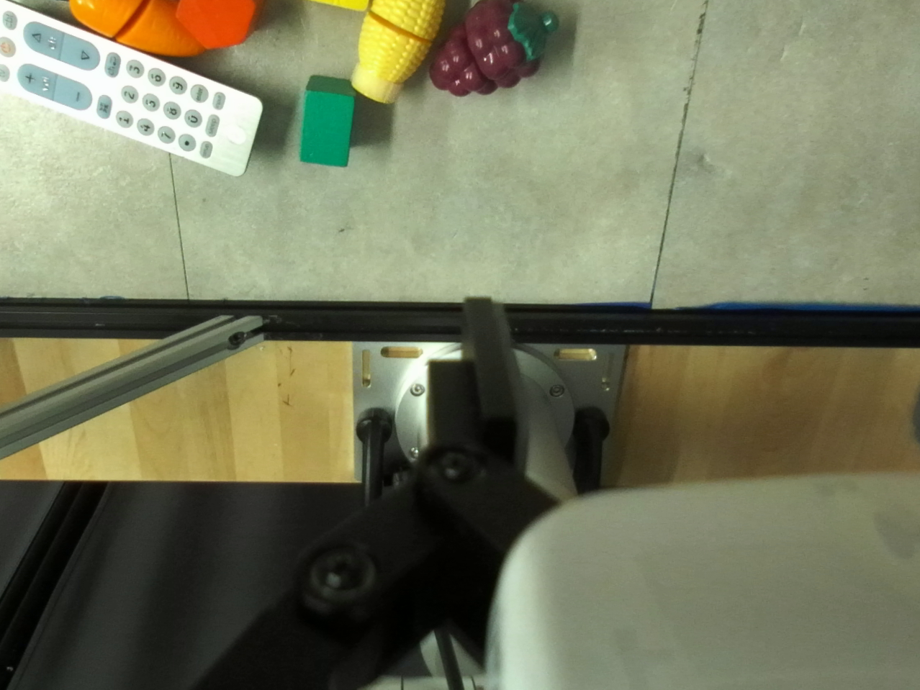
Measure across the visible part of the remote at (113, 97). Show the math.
Real size ≈ 4.7 cm
Edges: (102, 126), (132, 49)
Size in the image = √((132 - 102)² + (126 - 49)²) = 83 px
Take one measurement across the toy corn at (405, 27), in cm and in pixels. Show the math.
Real size ≈ 3.5 cm
Edges: (369, 10), (432, 41)
Size in the image = √((432 - 369)² + (41 - 10)²) = 70 px
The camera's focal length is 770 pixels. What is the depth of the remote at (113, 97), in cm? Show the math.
Distance from the camera = focal length · real size / size in the image = 770 · 4.7 / 83 = 43.6 cm
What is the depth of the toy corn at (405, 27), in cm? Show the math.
Distance from the camera = focal length · real size / size in the image = 770 · 3.5 / 70 = 38.5 cm
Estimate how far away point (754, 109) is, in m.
0.45
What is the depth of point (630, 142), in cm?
45.9
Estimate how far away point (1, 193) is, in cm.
47.4
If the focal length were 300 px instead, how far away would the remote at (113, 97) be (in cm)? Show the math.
Distance from the camera = focal length · real size / size in the image = 300 · 4.7 / 83 = 17.0 cm
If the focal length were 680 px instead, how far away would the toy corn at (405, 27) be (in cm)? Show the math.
Distance from the camera = focal length · real size / size in the image = 680 · 3.5 / 70 = 34.0 cm
